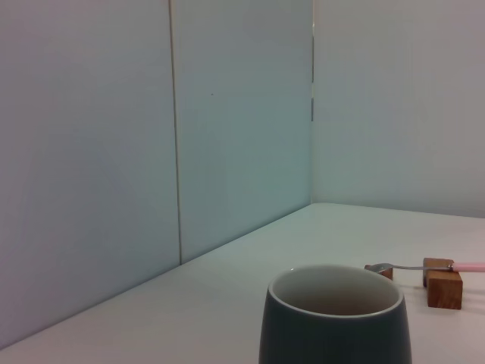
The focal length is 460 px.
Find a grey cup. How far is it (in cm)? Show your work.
Pixel: (335, 317)
Opposite edges: (263, 314), (406, 314)
Size in pixels = 406 − 263 = 143 px
Actual size ≈ 8.1 cm
Distance from the camera = focal length × actual size / size in pixels = 460 × 8.1 / 143 = 26.1 cm
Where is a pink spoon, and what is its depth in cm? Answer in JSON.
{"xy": [424, 267], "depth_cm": 47.7}
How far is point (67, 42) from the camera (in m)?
0.435
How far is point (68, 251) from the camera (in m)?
0.451
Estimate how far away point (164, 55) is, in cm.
54.2
